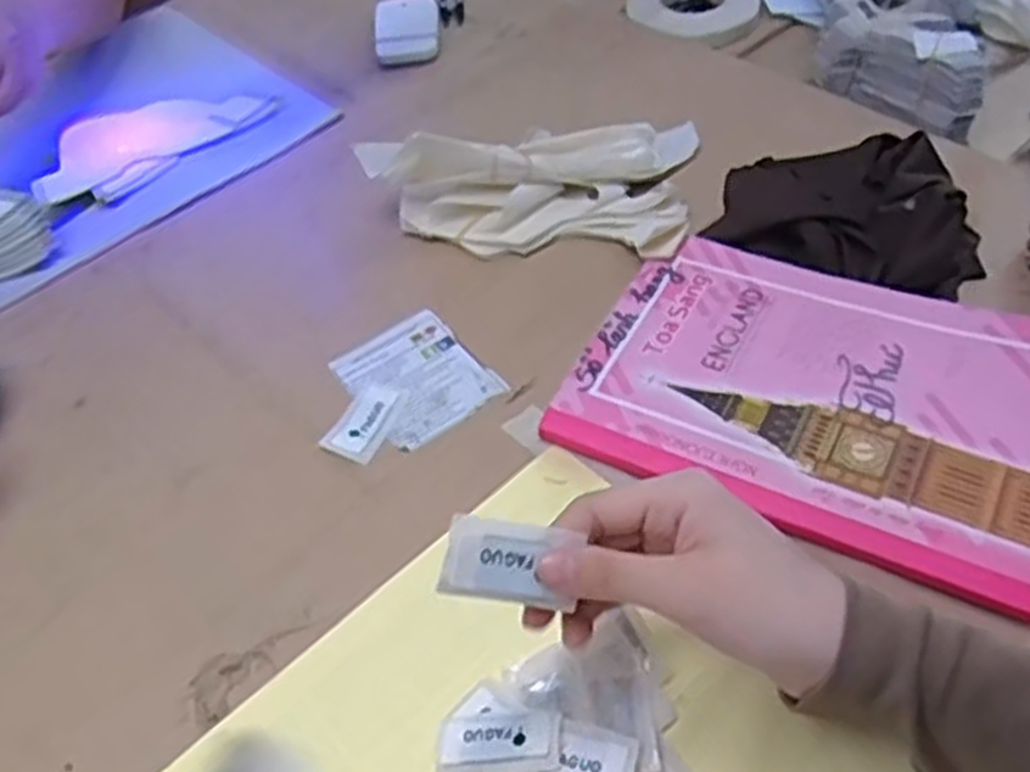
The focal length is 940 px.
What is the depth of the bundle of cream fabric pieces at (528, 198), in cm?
63.8
